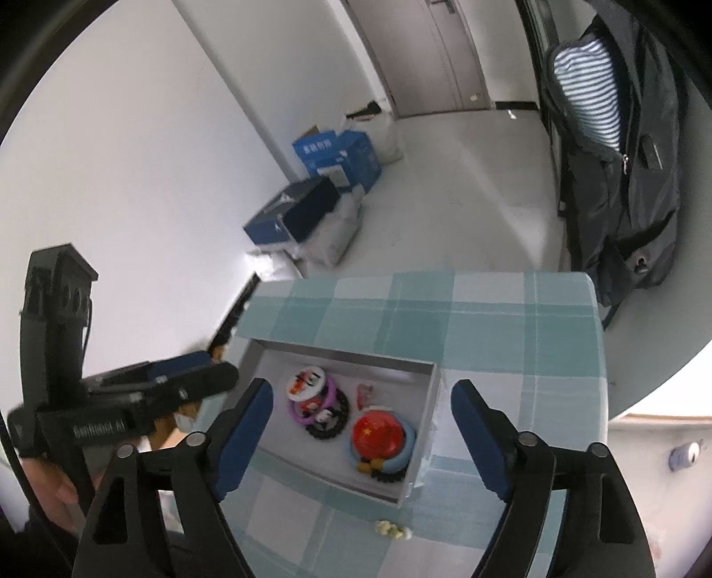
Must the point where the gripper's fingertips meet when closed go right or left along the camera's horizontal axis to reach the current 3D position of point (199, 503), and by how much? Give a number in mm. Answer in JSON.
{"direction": "left", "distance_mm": 40}

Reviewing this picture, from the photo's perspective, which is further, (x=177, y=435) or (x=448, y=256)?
(x=448, y=256)

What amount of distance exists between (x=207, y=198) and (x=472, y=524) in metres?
1.160

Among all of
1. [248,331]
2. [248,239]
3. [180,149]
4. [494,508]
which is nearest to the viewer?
[494,508]

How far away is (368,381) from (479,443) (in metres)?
0.174

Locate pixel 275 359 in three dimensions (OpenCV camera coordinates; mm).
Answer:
(-94, 55, 279)

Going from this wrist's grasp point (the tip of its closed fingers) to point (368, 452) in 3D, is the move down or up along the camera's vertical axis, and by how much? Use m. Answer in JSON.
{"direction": "down", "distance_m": 0.077}

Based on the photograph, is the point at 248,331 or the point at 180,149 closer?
the point at 248,331

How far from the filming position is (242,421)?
0.079m

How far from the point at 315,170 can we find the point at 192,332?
96.6 cm

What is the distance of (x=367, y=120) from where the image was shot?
1171 mm

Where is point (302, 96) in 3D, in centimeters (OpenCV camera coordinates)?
(-34.1, -118.1, 116.5)

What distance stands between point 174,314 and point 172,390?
0.933 m

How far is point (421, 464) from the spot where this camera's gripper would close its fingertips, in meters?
0.082

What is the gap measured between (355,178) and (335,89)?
2.739 ft

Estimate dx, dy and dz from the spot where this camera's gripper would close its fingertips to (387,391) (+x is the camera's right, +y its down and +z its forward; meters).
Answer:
(0.020, 0.037, 0.105)

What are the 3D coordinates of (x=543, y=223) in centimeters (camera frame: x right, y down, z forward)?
(63.9, -29.9, 78.8)

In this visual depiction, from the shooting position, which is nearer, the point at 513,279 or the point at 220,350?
the point at 513,279

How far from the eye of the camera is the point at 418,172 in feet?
4.126

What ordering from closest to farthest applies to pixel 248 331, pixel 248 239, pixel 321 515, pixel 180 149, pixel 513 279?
pixel 321 515
pixel 513 279
pixel 248 331
pixel 180 149
pixel 248 239

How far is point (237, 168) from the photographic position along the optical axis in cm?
95.8

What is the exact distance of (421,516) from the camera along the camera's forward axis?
0.163 meters

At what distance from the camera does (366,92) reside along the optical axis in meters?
1.666

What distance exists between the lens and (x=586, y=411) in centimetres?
15.2

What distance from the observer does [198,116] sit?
0.731m

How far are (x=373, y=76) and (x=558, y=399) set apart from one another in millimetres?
2460

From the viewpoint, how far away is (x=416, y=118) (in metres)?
1.818
